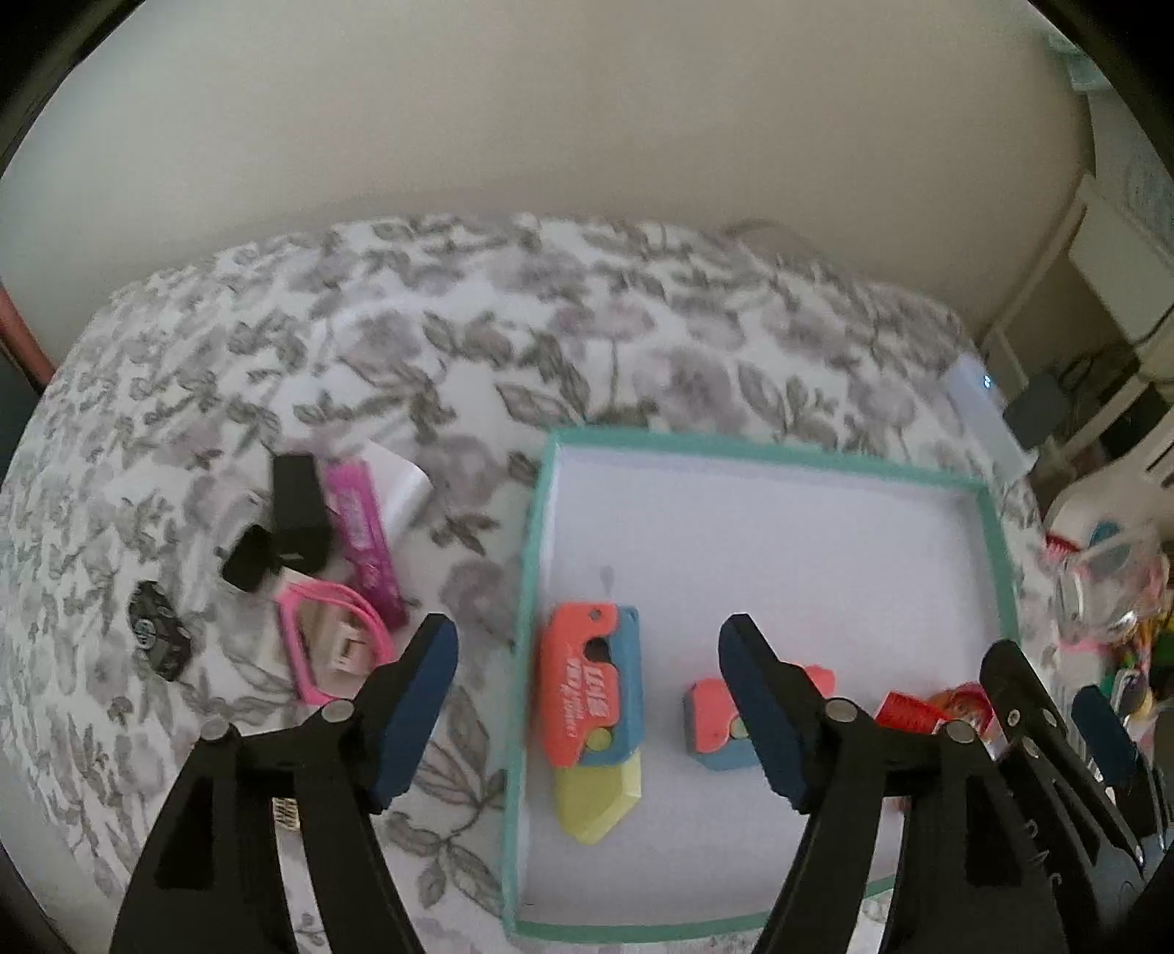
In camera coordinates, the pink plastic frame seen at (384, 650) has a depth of 7.2 inches.
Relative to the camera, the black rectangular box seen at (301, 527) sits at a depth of 7.1 inches.
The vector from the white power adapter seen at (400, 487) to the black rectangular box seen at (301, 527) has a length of 2.1 inches.
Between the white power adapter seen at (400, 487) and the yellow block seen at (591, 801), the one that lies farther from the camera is the white power adapter.
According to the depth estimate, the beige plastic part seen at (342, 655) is 7.0 inches from the camera.
